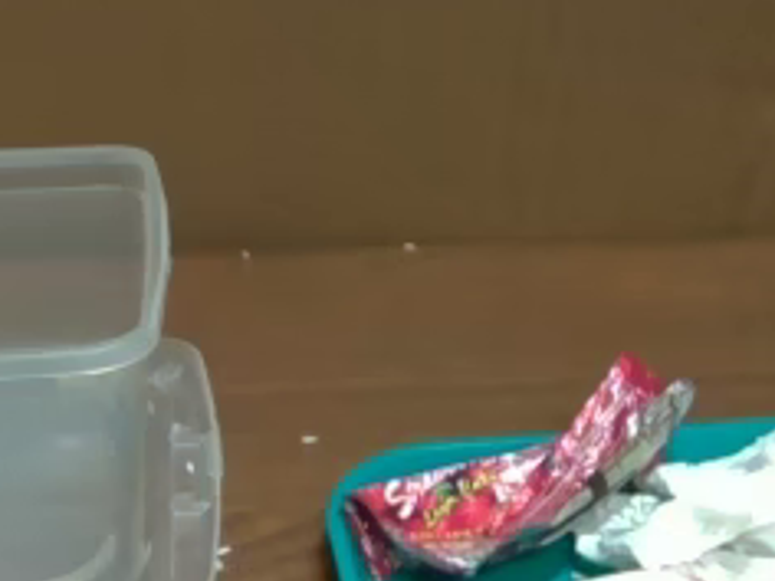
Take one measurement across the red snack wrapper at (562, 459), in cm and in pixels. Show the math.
Physical span ≈ 13.5 cm
Opposite edges: (365, 561), (692, 393)
Apparent span = √((692 − 365)² + (561 − 393)²) = 368 px
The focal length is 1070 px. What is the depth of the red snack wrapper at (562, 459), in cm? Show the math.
Depth = focal length × physical span ÷ apparent span = 1070 × 13.5 ÷ 368 = 39.3 cm
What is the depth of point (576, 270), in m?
0.587
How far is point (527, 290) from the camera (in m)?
0.567
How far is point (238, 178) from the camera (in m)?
0.598
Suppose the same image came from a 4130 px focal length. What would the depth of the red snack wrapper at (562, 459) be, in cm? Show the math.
Depth = focal length × physical span ÷ apparent span = 4130 × 13.5 ÷ 368 = 151.5 cm
